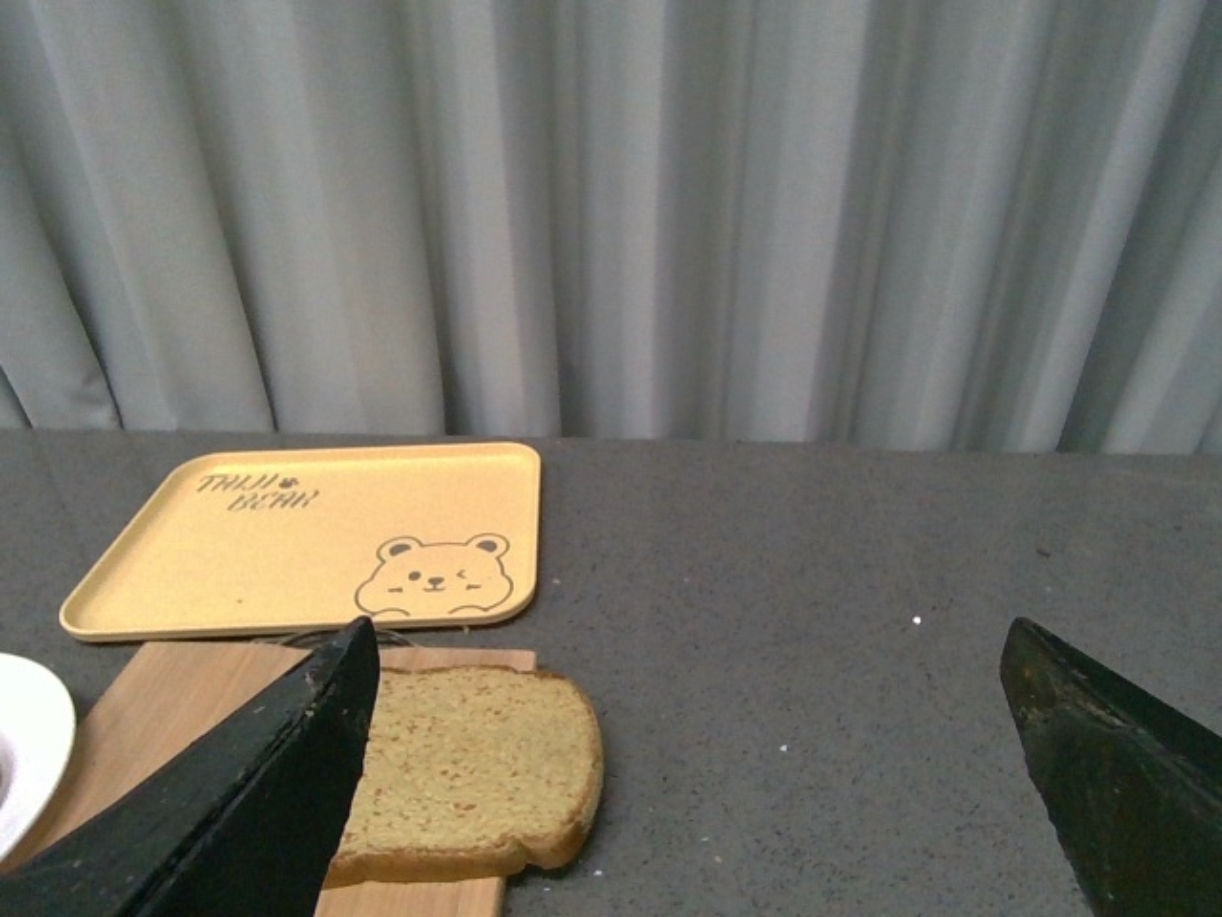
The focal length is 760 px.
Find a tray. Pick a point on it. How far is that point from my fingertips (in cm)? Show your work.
Where the fingertips would meet: pixel (671, 639), depth ≈ 10.0 cm
Tray: pixel (413, 535), depth ≈ 57.6 cm
Ahead = object depth - fingertip depth = 57.6 - 10.0 = 47.6 cm
Right of the fingertips ≈ -15.8 cm
Down from the fingertips ≈ 2.9 cm
Total distance = √(ahead² + right² + down²) = √(47.6² + (-15.8)² + 2.9²) = 50.2 cm
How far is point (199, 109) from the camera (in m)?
0.596
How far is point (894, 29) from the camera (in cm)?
56.0
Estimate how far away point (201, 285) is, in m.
0.645
